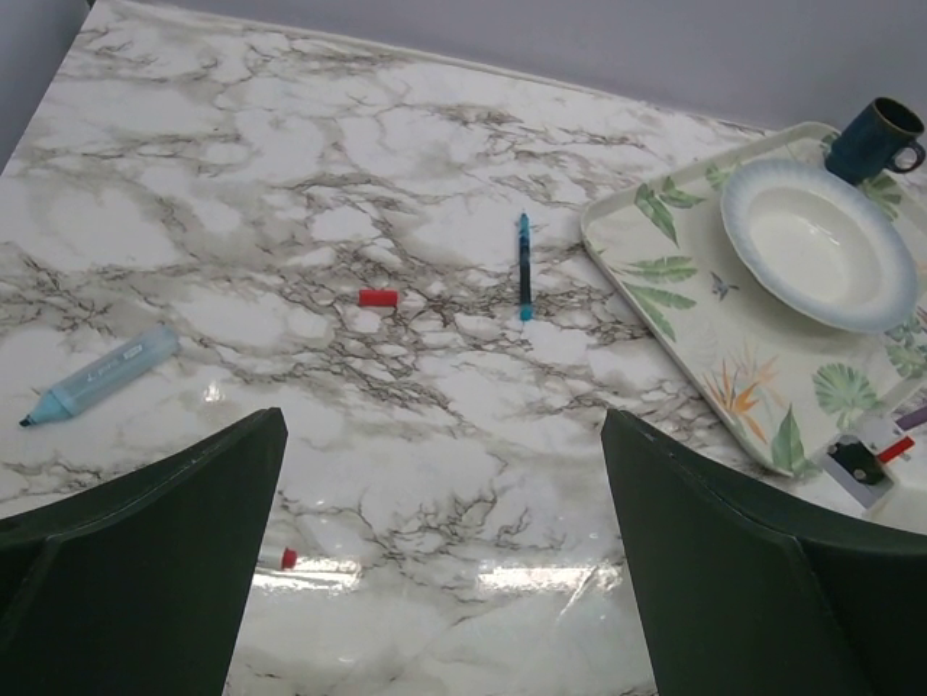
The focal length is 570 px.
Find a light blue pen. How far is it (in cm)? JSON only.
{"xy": [152, 347], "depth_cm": 38.7}
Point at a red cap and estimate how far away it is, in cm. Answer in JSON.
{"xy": [371, 297], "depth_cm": 45.2}
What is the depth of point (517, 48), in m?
0.633
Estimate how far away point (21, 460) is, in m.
0.347
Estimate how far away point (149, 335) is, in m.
0.392
